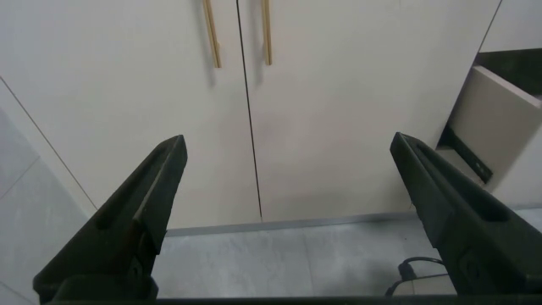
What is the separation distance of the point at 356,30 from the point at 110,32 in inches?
16.03

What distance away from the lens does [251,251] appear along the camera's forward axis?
0.793 m

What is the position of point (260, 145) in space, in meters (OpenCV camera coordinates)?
(-0.022, -0.026, 0.620)

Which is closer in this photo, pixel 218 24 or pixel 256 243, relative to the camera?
pixel 218 24

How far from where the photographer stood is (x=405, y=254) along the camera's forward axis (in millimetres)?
780

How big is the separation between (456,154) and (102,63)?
742 millimetres

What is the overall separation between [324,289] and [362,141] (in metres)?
0.398

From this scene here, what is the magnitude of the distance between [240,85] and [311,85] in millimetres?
136

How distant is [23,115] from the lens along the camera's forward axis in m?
0.540

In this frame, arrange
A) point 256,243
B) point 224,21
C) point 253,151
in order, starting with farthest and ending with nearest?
1. point 256,243
2. point 253,151
3. point 224,21

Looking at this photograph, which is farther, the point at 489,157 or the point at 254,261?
the point at 254,261

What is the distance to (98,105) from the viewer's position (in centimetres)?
53.4

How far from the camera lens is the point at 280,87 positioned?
0.528 meters

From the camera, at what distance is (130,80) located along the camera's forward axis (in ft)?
1.657

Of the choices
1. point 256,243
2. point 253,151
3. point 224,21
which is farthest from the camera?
point 256,243

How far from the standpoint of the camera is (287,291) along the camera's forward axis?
71.7 cm

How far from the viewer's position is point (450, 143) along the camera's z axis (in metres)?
0.632

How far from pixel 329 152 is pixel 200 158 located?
11.67 inches

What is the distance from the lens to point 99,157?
617mm

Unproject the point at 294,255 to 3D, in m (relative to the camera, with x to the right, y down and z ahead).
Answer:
(0.068, 0.280, 0.784)

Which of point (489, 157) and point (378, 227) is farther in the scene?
point (378, 227)

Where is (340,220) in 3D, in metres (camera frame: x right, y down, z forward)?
(0.212, 0.194, 0.837)

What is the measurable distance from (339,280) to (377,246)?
6.19 inches
